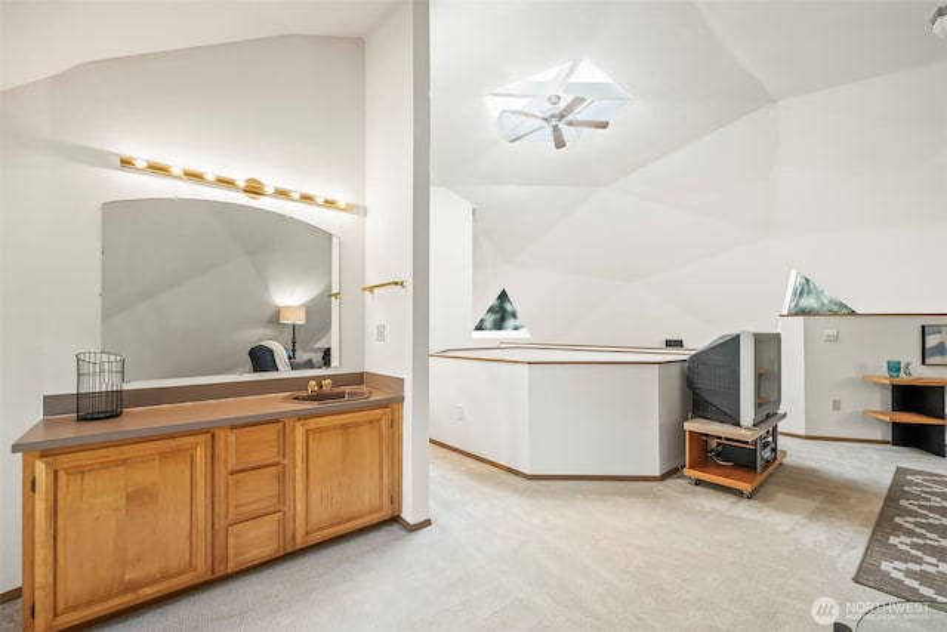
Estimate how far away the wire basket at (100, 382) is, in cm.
205.9
